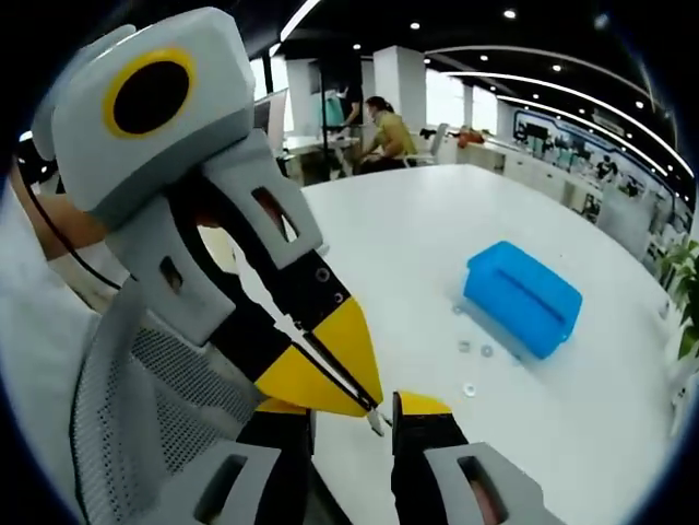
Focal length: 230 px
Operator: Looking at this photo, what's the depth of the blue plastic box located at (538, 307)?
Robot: 0.262 meters.
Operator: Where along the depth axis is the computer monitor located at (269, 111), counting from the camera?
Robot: 0.618 meters.
